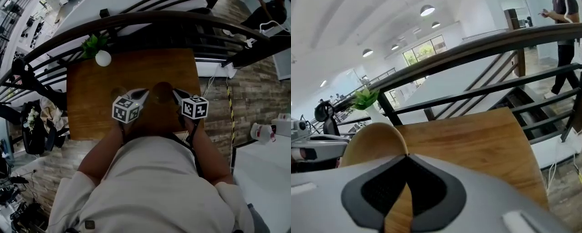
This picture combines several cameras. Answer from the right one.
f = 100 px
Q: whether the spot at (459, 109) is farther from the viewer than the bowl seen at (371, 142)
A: Yes
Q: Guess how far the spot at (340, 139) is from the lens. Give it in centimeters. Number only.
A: 13
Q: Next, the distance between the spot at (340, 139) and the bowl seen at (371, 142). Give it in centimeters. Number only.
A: 7
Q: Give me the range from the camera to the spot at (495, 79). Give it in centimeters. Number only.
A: 181
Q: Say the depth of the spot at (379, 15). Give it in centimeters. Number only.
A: 261
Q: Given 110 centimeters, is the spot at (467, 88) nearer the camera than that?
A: No
